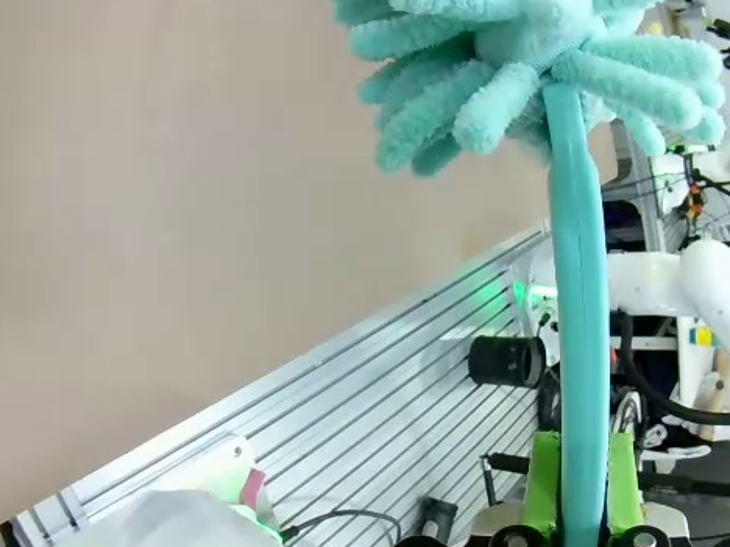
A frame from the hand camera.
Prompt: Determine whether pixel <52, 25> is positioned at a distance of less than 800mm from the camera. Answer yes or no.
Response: Yes

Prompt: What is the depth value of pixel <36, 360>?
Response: 314mm

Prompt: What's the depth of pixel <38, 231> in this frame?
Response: 325mm

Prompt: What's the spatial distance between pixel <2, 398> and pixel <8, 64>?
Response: 215mm

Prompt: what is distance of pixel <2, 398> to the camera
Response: 286mm

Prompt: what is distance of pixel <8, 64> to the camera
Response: 302mm

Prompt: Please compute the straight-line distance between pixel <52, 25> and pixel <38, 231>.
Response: 151mm

